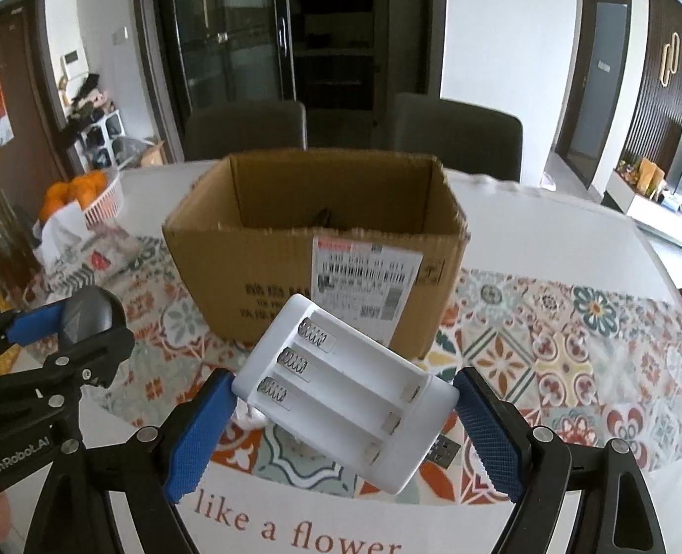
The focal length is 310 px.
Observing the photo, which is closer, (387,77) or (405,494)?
(405,494)

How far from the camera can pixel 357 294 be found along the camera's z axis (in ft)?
0.77

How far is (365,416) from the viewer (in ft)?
0.34

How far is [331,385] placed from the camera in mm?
109

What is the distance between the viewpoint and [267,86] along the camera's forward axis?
1.37 meters

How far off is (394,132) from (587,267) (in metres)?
0.57

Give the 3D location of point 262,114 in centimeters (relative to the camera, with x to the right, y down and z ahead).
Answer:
(-19.2, -40.0, 65.7)

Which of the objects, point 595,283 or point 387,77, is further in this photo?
point 387,77

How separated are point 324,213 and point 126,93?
195.0cm

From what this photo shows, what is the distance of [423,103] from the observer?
68.4cm

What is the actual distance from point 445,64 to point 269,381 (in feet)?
4.70

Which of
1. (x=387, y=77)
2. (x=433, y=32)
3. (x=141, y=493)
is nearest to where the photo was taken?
(x=141, y=493)

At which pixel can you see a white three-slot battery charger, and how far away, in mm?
(345, 398), 107 mm

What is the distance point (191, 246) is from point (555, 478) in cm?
25.3

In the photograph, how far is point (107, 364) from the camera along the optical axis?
0.11m

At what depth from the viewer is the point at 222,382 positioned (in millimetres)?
100

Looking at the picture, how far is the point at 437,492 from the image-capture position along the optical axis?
0.683 feet

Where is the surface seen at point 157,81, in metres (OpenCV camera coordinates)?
(-1.067, -1.153, 1.267)
